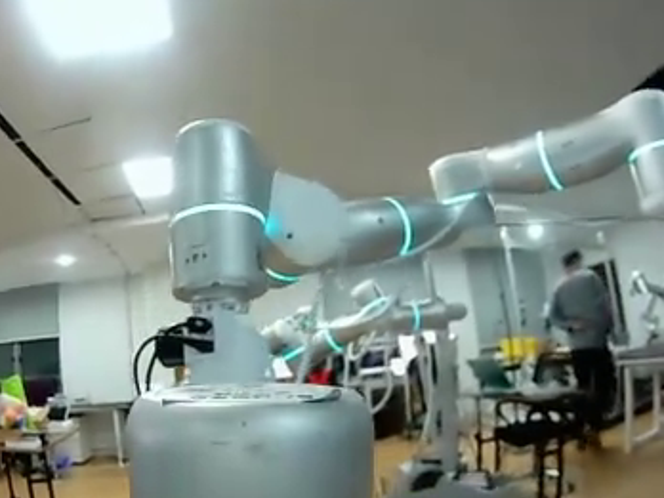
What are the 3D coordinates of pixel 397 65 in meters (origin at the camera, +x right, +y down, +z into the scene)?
(0.435, -1.137, 2.293)

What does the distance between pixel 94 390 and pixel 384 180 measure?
399.6 centimetres

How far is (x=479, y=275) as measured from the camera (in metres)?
5.30

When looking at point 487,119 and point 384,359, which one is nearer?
point 487,119

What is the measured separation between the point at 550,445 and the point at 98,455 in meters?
4.64

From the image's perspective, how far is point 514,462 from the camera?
253.4cm

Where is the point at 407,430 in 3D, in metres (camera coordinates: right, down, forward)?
(0.898, 1.959, 4.128)

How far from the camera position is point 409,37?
6.728ft

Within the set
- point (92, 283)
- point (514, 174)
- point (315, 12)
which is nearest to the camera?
point (514, 174)

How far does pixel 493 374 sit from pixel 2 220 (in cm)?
409.2

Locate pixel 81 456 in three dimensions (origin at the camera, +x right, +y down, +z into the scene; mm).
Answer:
(-2935, 2370, 3615)

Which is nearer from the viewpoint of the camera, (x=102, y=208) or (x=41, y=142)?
(x=41, y=142)

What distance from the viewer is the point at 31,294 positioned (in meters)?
4.08

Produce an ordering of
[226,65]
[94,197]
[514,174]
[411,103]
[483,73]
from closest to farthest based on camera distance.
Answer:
[514,174] < [226,65] < [483,73] < [411,103] < [94,197]

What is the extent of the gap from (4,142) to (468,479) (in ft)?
11.20

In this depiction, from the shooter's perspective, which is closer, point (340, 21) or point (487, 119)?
point (340, 21)

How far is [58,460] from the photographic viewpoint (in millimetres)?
3315

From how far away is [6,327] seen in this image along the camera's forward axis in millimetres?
3854

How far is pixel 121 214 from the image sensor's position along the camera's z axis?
3481 mm

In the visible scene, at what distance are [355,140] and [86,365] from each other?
3.90m

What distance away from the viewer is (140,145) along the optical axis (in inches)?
101.74

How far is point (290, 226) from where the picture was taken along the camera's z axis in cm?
43.4

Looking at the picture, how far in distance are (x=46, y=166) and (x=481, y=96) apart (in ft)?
10.28
